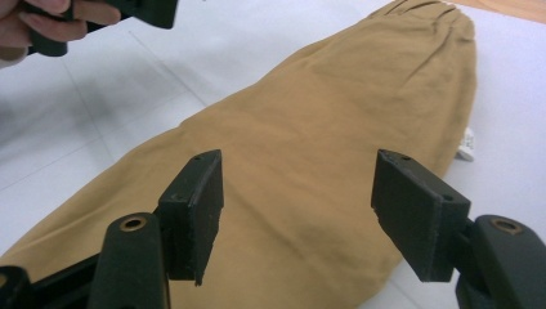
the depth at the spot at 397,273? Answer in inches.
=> Approximately 5.8 in
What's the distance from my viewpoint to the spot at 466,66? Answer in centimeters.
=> Approximately 19.7 cm
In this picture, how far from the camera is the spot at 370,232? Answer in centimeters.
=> Approximately 15.4 cm
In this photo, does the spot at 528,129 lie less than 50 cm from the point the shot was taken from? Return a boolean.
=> True
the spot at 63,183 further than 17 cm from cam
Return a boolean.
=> True
